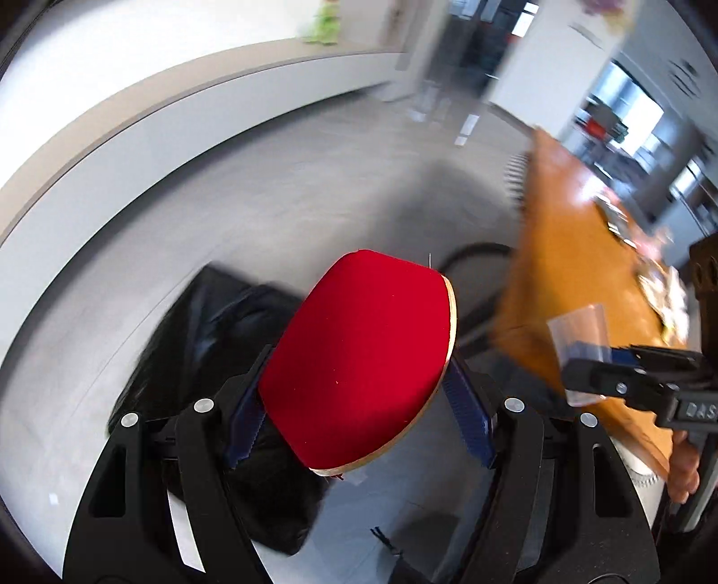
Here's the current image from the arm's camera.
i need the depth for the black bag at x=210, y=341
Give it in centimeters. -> 39.2
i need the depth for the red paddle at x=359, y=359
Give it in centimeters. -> 8.7
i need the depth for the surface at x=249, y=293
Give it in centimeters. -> 37.5
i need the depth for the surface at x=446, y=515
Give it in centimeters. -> 44.9
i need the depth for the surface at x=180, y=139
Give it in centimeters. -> 49.1
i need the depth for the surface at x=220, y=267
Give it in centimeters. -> 38.8
